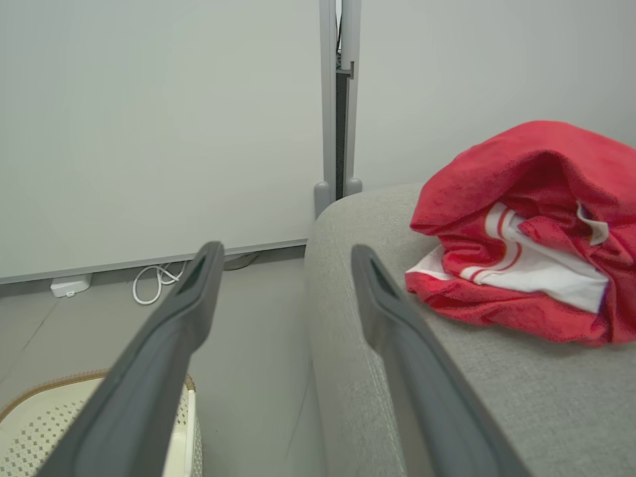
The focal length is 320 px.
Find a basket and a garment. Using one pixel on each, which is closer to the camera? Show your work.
Basket: at (31, 423), depth ≈ 46.5 cm
Garment: at (573, 227), depth ≈ 21.1 cm
Compare the depths: 21.1 < 46.5
Closer: garment
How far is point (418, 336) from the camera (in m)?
0.07
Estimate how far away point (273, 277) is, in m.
0.87
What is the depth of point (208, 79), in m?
0.64
